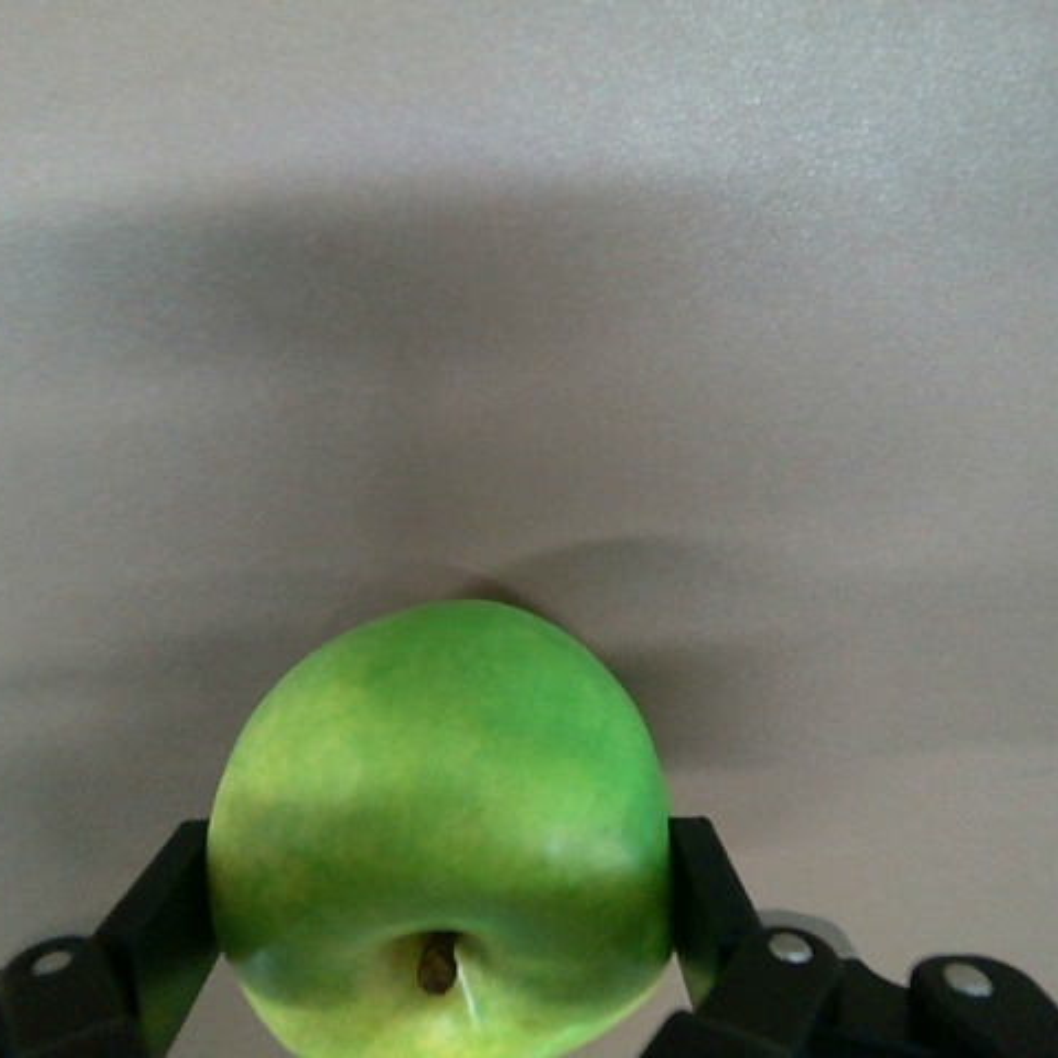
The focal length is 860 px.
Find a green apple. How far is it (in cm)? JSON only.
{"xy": [441, 816], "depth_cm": 12.2}
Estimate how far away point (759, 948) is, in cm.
10.7
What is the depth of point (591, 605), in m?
0.18
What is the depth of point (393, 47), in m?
0.15
